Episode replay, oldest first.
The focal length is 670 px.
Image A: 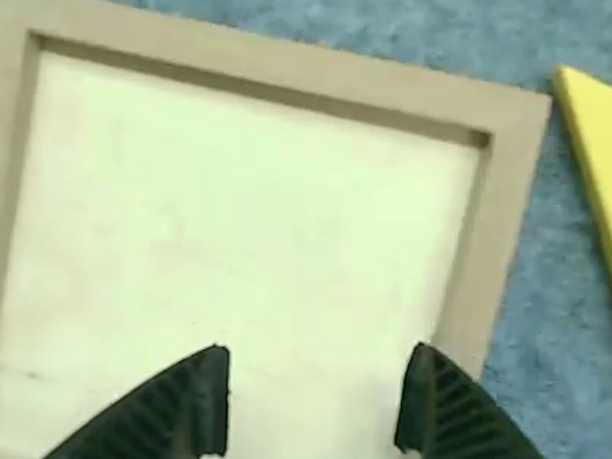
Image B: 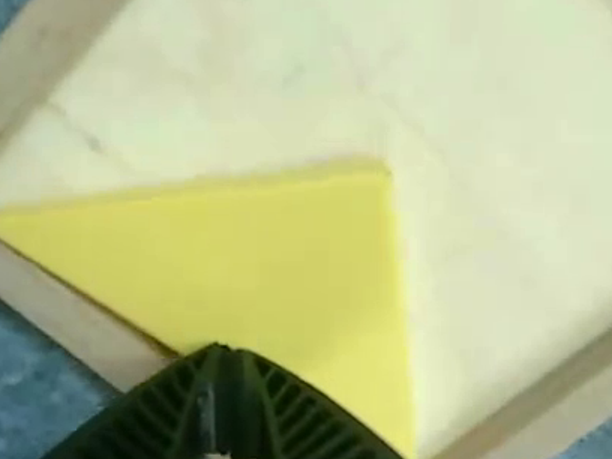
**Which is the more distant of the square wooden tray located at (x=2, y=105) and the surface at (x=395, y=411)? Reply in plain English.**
The more distant is the surface at (x=395, y=411).

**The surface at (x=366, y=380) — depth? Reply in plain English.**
4.9 inches.

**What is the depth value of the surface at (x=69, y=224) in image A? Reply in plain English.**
Approximately 6.2 inches.

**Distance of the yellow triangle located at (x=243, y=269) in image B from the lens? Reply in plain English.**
4.6 inches or so.

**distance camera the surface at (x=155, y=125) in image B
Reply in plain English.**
Roughly 4.3 inches from the viewpoint.

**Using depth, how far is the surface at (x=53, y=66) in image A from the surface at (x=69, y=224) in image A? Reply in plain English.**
It's about 1.4 inches.

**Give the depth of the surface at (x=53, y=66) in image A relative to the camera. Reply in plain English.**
It's roughly 6.0 inches from the lens.

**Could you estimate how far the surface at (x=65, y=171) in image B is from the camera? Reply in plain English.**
4.4 inches, roughly.

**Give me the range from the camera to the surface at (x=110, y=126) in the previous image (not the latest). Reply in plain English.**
It's about 6.0 inches away.

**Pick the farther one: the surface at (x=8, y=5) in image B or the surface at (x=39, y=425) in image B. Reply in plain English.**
The surface at (x=39, y=425) in image B lies farther out.

